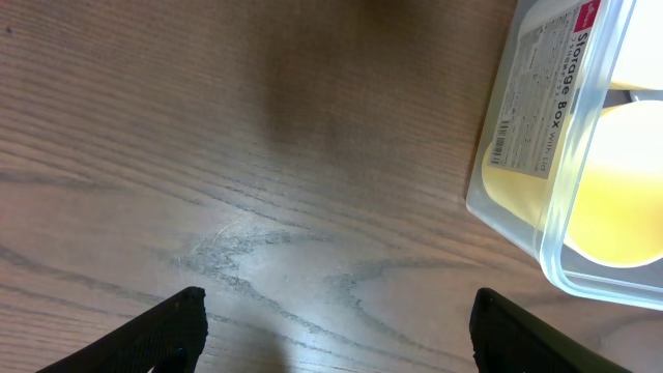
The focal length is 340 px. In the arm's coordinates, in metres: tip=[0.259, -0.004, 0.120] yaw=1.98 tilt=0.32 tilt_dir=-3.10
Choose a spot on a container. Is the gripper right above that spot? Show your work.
Container: pixel (565, 192)
Where the gripper would land: (315, 209)
Offset right in the picture ~ 0.097 m
Offset up in the picture ~ 0.027 m
Picture right, in the arm's axes = (cos(yaw), sin(yaw)) = (cos(1.98), sin(1.98)) = (-0.398, 0.917)
Picture up, in the arm's axes = (-sin(yaw), cos(yaw)) = (-0.917, -0.398)
Move = offset right * picture right + offset up * picture up = 0.097 * (-0.398, 0.917) + 0.027 * (-0.917, -0.398) = (-0.063, 0.078) m
New position = tip + move = (0.259, -0.004) + (-0.063, 0.078) = (0.196, 0.074) m
Length of the move = sqrt((-0.063)**2 + 0.078**2) = 0.100 m
Lined up (within 0.02 m)? 0.100 >= 0.02, so no
